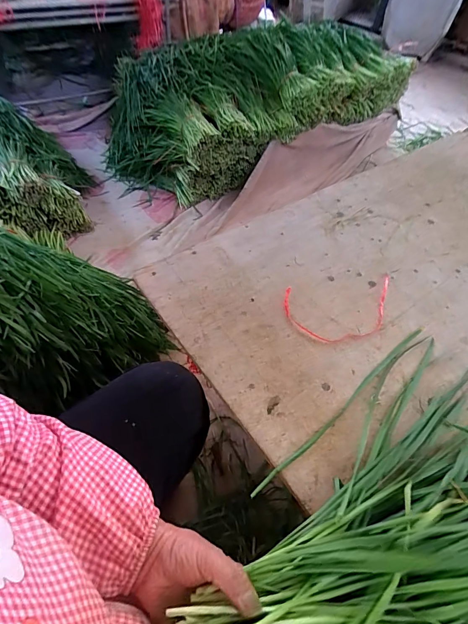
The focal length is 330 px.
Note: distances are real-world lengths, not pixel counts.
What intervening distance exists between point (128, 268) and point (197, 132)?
466mm

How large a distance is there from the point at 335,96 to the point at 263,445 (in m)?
1.255

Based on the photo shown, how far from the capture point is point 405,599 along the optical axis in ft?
0.867

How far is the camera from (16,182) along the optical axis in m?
0.891

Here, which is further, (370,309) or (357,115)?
(357,115)

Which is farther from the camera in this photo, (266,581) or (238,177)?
(238,177)

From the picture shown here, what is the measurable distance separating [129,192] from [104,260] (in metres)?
0.375

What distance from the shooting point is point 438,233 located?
25.10 inches

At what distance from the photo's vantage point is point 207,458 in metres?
0.728

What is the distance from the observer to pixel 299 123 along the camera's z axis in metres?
1.162

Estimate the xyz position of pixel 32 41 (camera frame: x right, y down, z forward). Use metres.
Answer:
(-0.999, -1.339, 1.646)

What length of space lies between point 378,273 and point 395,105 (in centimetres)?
120.1

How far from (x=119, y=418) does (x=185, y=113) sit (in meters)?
1.006

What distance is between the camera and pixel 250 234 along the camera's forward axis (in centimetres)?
60.0

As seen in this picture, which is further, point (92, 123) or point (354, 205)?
point (92, 123)

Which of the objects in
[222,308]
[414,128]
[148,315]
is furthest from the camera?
[414,128]

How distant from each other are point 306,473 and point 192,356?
20.0 centimetres

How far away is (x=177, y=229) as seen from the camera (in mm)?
1168

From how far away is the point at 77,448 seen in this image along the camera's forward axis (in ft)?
1.011

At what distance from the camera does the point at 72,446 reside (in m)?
0.304

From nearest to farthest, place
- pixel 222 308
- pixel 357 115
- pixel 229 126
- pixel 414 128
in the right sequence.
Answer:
pixel 222 308, pixel 229 126, pixel 357 115, pixel 414 128

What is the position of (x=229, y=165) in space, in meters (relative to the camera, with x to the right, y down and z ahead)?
(-0.016, -0.520, 1.176)

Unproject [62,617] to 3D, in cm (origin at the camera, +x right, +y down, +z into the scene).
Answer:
(-9.9, 17.6, 19.2)
